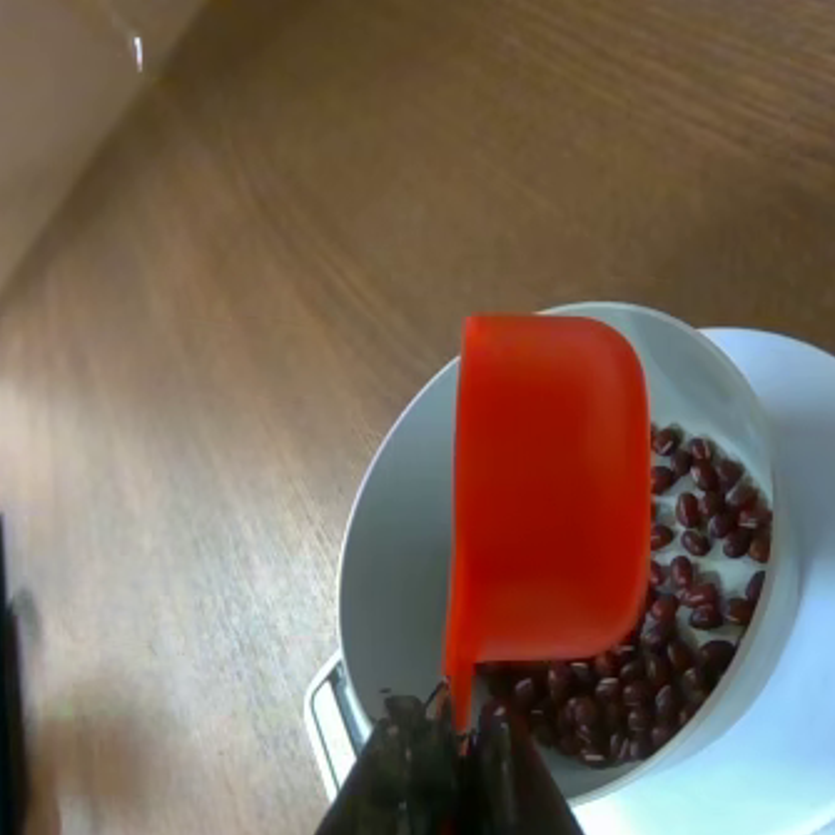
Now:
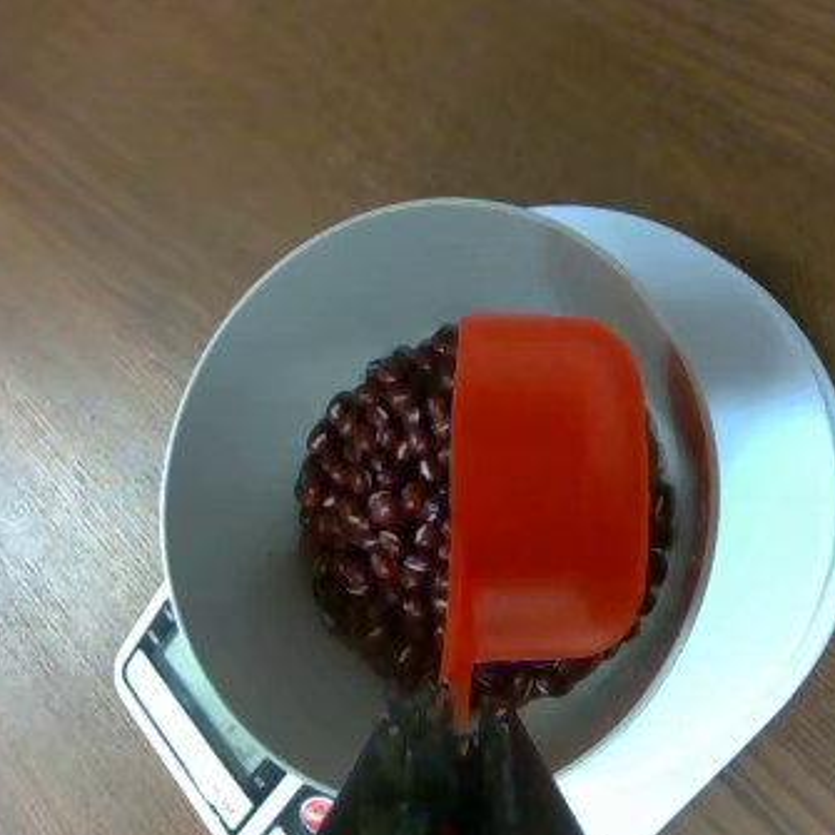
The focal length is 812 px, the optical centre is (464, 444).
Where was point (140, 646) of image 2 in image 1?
[327, 680]
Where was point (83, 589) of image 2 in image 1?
[300, 629]
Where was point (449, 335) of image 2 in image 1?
hidden
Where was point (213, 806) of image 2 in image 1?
hidden
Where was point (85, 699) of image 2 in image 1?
[282, 723]
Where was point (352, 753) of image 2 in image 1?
hidden
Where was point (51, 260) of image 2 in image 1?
[337, 365]
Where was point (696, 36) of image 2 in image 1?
out of view
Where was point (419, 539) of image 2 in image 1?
hidden
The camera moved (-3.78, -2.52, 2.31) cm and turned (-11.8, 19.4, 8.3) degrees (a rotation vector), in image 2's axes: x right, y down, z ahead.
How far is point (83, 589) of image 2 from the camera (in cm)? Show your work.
Same point in image 1: (300, 629)
Lens distortion: small
Without the rotation = (300, 629) rotated by (11.8, -19.4, -8.3) degrees = (11, 516)
Parallax in y = 516 - 589 = -73 px
Pixels from centre = 516 - 444 = 72 px
Depth = (focal length * move down - pixels from centre * move ahead) / parallax = (812 * (-2.52) - 72 * 2.31) / (-73) = (-2046.24 - 166.32) / (-73) = -2212.56 / (-73) = 30.3 cm
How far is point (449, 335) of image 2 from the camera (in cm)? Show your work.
Same point in image 1: hidden, so can't triangulate
Depth by eye ≈ 20.2 cm
